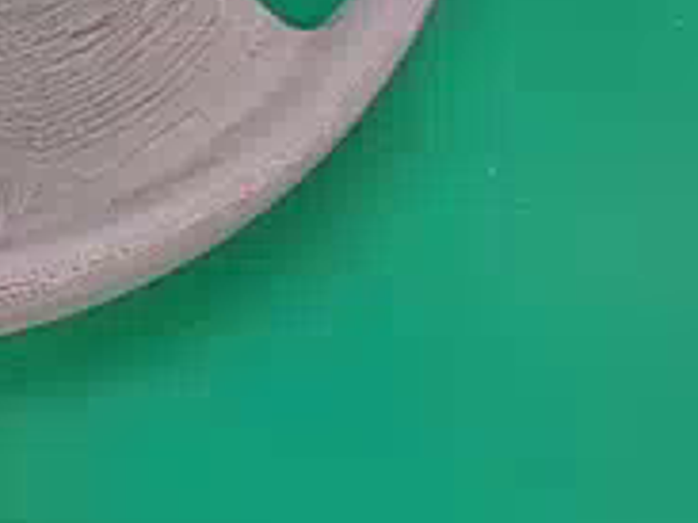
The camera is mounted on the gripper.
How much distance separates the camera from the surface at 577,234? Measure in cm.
Approximately 29.7 cm

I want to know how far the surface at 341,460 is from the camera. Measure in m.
Approximately 0.264 m

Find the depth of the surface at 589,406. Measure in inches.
Approximately 11.7 in

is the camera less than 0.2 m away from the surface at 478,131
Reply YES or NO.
NO

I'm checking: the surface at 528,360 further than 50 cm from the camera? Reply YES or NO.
NO

